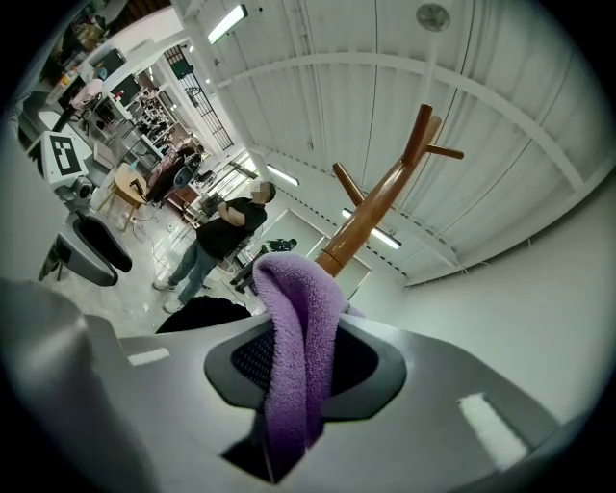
1. Out of pixel (362, 189) and pixel (383, 250), which is closer in?
Pixel (362, 189) is nearer the lens.
2. Is pixel (264, 124) set back farther from the camera than pixel (367, 268)? Yes or no?
No
3. Depth of pixel (395, 319) from the viewer (m)?
2.68 meters.
4. Say how far pixel (362, 189) is from pixel (238, 297). I need it in m.
3.00 meters or so.
5. Please report the distance between the lens and pixel (233, 294). I need it in m.
Pixel (233, 294) sits about 2.52 meters away.
6. Give the depth of pixel (238, 297) relative to the camera. I need it in m.
Looks like 2.56 meters.
